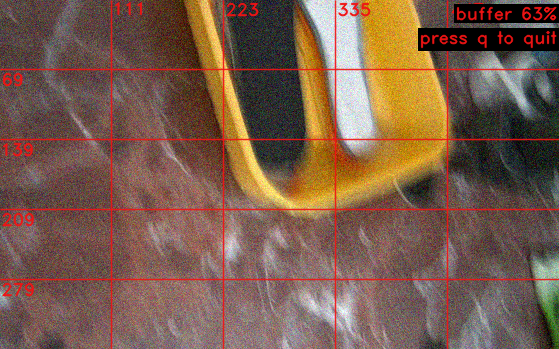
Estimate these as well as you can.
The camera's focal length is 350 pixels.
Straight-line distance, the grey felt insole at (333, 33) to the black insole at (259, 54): 10.3cm.
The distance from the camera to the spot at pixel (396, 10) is 40.3cm.
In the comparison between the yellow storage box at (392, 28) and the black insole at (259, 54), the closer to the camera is the black insole.
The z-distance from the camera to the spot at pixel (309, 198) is 30.5cm.
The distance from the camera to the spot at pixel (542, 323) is 53.0cm.
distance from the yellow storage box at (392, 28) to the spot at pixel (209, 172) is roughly 26.6cm
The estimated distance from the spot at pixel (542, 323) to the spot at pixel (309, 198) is 43.7cm.
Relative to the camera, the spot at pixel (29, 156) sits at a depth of 24.3cm.
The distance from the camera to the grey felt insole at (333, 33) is 37.8cm.
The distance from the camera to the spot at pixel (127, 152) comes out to 28.1cm.
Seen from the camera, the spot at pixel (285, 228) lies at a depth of 34.8cm.
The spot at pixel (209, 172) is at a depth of 31.7cm.
